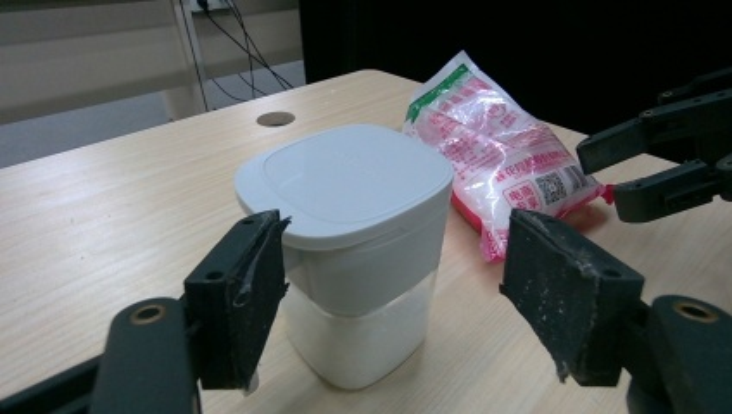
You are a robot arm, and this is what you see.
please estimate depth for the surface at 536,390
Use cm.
about 19.8 centimeters
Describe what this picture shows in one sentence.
Black gripper fingers are positioned around a white lidded container on a light wooden table, with a pink and white plastic package behind it and part of another gripper at the right.
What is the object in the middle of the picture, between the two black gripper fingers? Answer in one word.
Container
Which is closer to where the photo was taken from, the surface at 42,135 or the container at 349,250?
the container at 349,250
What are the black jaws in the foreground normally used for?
Gripping and holding objects
